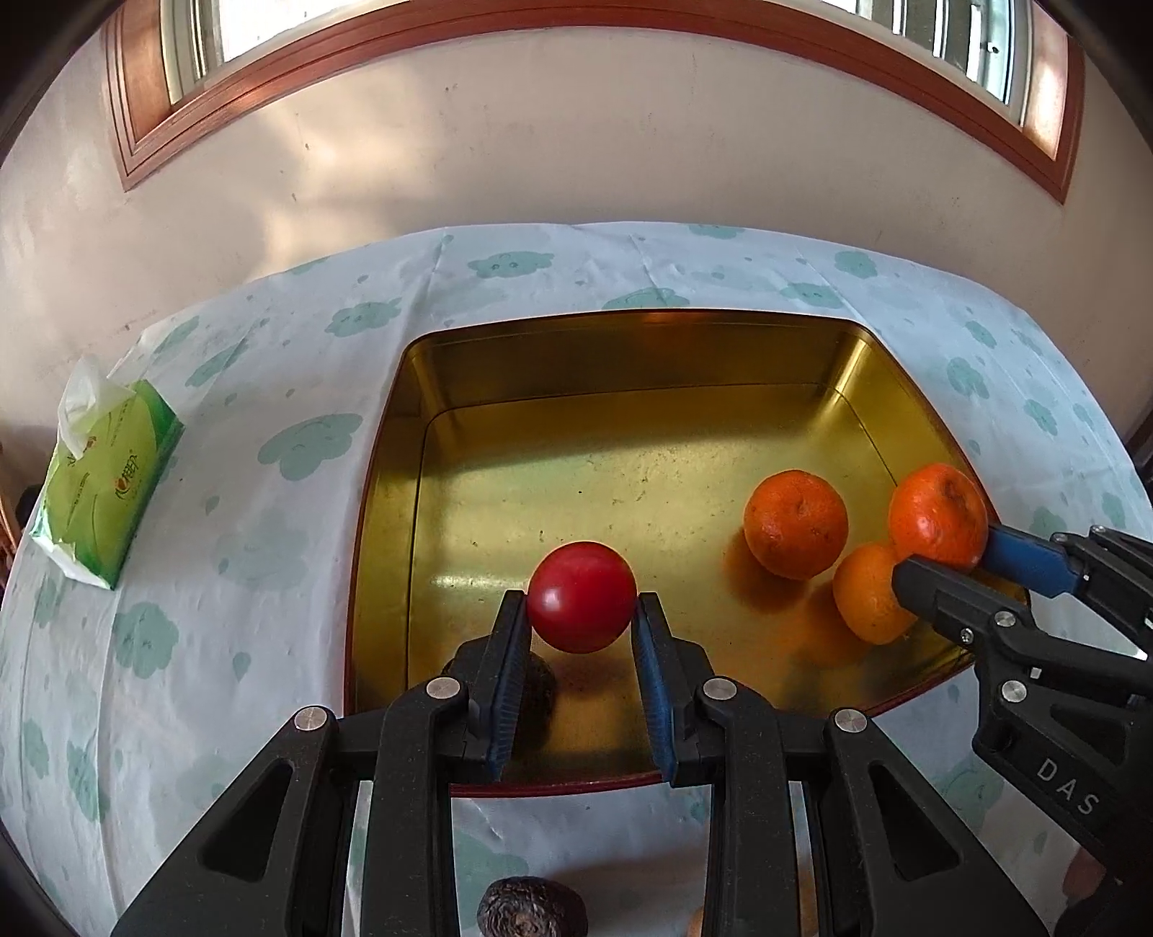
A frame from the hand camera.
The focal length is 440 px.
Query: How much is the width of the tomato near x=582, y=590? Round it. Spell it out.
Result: three centimetres
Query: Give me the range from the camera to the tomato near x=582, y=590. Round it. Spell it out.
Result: eleven centimetres
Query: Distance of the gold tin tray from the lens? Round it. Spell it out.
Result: twenty-one centimetres
